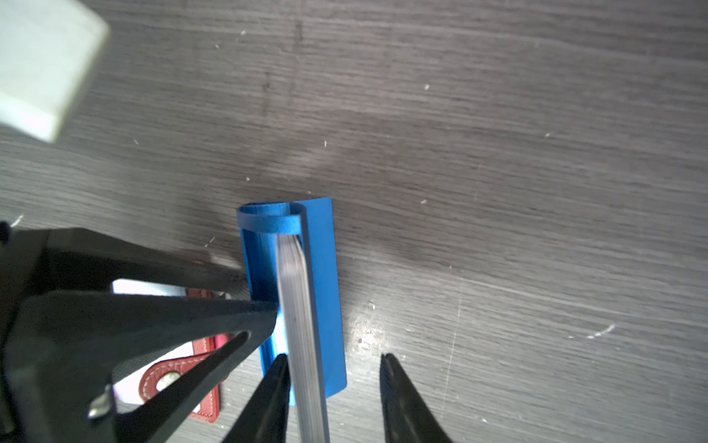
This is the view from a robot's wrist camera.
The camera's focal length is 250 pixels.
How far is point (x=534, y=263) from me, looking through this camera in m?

approximately 0.116 m

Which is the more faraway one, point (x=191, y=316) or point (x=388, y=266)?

point (x=388, y=266)

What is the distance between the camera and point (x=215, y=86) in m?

approximately 0.125 m

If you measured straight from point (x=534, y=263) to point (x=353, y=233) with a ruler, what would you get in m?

approximately 0.087 m

